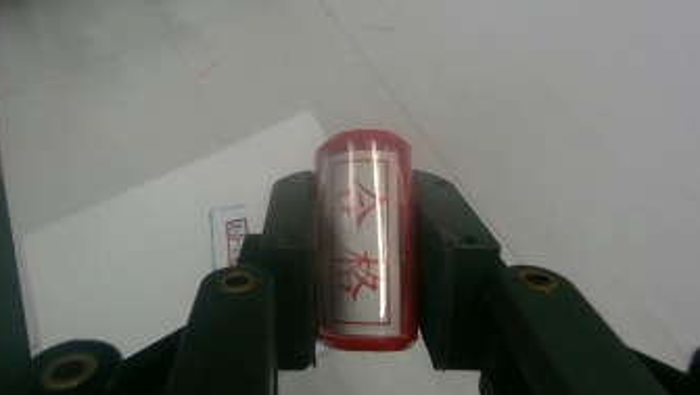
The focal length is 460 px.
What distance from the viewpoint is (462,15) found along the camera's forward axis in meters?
0.272

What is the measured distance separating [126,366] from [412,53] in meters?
0.232

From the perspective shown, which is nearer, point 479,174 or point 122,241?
point 122,241

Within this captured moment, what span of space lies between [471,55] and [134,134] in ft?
0.617

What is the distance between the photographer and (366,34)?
0.867 feet

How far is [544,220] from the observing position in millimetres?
209

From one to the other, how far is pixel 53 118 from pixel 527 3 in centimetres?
28.1

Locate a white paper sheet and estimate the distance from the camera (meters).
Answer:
(136, 247), 0.199 meters

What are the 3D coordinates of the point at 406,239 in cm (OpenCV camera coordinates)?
(1.1, 0.8, 9.0)

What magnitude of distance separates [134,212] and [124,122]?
5.7cm

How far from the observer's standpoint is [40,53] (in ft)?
0.838

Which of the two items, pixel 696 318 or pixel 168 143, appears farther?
pixel 168 143

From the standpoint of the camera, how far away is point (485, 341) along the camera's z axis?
7.8cm

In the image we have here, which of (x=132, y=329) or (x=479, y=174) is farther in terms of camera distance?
(x=479, y=174)

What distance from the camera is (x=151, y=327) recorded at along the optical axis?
18.3 cm

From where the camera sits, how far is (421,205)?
8.9 cm

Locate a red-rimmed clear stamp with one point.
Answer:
(362, 241)

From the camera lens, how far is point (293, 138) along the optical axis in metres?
0.227

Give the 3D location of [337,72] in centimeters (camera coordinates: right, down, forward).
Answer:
(-0.7, -7.0, 25.0)
